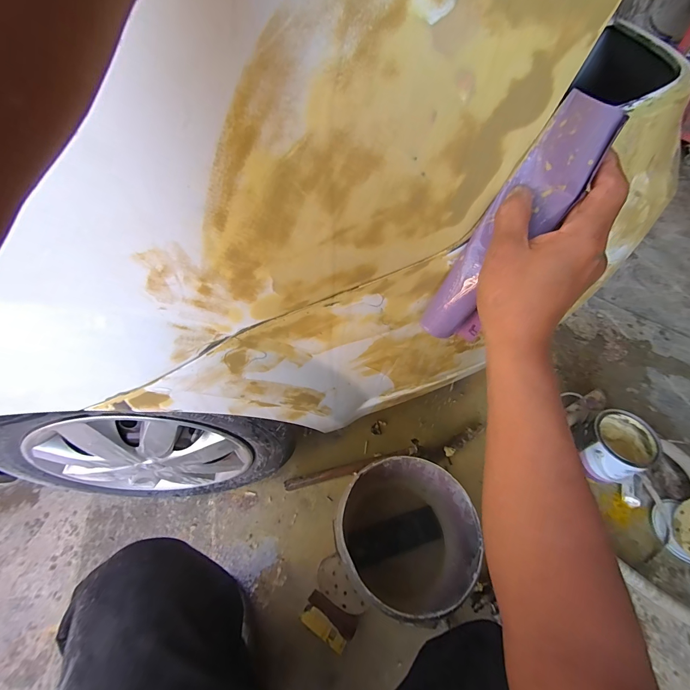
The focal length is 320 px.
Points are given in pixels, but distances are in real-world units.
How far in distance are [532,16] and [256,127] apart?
186 mm

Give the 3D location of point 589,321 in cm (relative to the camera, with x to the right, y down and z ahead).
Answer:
(93.3, -9.1, 120.5)

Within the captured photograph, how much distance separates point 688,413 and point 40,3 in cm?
149.4

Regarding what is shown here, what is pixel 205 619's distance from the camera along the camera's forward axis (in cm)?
38.1

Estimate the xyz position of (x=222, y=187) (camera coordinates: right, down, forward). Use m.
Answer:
(-0.088, -0.113, 0.231)

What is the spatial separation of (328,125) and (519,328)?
20.2 centimetres

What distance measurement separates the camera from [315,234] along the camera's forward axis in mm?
271

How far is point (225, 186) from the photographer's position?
0.231m

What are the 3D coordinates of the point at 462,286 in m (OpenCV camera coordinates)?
(0.124, -0.062, 0.335)

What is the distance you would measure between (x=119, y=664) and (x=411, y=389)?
0.501 meters

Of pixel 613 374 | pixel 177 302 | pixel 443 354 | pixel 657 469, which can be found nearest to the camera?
pixel 177 302

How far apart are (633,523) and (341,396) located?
0.877m

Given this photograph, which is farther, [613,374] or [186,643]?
[613,374]

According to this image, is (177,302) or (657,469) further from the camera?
(657,469)

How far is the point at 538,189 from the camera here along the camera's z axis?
0.265 meters

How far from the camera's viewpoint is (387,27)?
0.608ft

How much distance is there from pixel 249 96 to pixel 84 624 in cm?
51.4

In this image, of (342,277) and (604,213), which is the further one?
(342,277)

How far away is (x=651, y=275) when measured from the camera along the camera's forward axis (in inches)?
53.90

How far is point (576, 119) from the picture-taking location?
0.755 ft

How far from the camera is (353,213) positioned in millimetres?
263

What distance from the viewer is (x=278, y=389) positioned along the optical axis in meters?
0.430

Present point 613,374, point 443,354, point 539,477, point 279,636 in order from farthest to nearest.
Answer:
point 613,374
point 279,636
point 443,354
point 539,477
